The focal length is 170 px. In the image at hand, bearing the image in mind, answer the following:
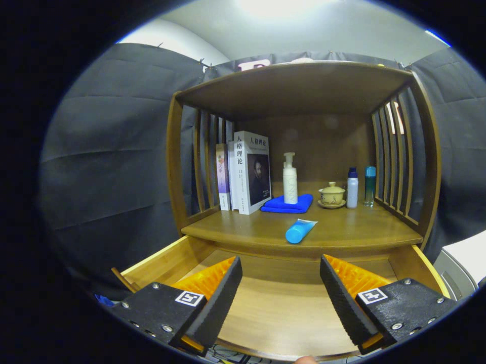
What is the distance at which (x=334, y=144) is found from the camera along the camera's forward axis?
50.9 cm

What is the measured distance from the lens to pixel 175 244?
0.329 m

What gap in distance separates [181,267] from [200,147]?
1.187 feet

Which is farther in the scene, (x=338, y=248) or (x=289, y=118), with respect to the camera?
(x=289, y=118)

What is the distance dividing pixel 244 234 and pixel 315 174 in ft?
1.219

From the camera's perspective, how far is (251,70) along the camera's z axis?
25.8 centimetres

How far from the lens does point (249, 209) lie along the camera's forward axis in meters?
0.470

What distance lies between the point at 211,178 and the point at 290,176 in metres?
0.243

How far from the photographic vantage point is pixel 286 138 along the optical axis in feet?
1.903

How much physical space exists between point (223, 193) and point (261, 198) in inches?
4.91

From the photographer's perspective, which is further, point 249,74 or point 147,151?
point 147,151

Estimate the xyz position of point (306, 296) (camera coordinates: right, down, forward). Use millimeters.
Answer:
(107, 256, 229)

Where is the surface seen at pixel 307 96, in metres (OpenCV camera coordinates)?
(0.158, -0.268, 0.366)

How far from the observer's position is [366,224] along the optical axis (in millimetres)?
279

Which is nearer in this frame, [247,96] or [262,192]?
[247,96]

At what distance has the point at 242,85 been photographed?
1.056 feet

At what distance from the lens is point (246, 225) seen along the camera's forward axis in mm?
380
